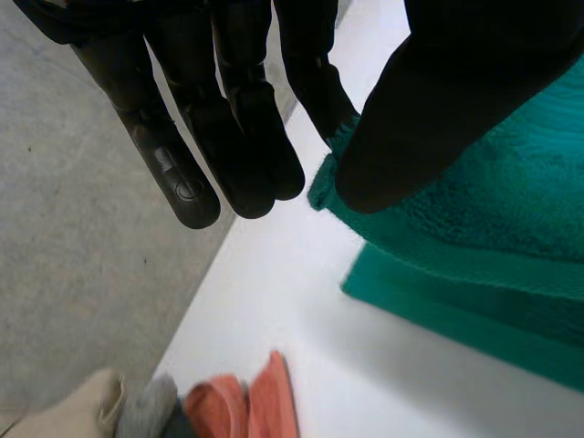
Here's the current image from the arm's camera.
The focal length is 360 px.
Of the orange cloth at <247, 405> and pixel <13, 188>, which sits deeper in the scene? Pixel <13, 188>.
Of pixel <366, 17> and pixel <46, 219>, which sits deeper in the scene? Pixel <366, 17>.
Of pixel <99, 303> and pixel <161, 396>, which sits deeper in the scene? Pixel <99, 303>.
